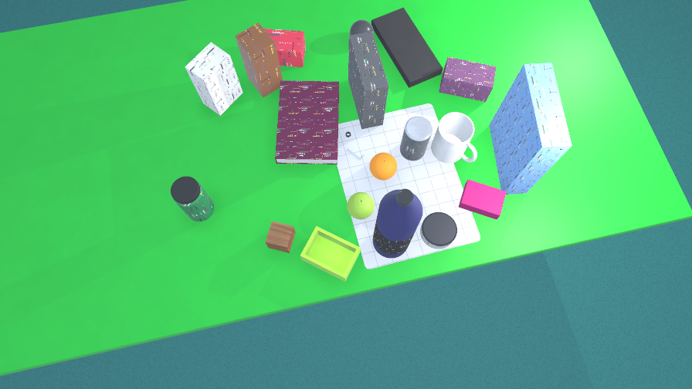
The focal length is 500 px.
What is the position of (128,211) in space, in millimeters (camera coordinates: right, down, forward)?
(-539, 43, 1250)

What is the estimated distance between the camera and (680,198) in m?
1.269

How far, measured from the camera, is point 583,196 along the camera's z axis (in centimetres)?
127.0

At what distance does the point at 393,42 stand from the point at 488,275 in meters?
0.937

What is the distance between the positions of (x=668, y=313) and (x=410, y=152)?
1.258 meters

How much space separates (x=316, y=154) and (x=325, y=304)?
2.408ft

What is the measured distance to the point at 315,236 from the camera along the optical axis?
120.2cm

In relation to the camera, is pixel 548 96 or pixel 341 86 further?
pixel 341 86

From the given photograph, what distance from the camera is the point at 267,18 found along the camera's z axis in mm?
1456

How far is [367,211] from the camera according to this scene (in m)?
1.197

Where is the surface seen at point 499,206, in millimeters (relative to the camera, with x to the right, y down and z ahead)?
(372, 29, 1223)

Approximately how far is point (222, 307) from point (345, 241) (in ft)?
1.061

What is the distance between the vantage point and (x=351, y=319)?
1.797 m

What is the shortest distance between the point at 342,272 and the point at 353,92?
47.7 cm

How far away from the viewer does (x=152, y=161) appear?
1298mm

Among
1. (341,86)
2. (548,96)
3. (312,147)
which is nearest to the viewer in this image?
(548,96)

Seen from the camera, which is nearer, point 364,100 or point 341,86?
point 364,100

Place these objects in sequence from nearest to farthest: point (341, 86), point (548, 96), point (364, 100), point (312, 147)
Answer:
point (548, 96), point (364, 100), point (312, 147), point (341, 86)

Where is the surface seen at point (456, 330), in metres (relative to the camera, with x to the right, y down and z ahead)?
(0.392, 0.482, 1.784)

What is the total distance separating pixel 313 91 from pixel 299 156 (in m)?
0.192

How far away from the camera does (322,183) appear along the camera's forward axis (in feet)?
4.196

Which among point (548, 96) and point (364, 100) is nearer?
point (548, 96)

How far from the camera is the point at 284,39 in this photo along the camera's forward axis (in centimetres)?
134.9
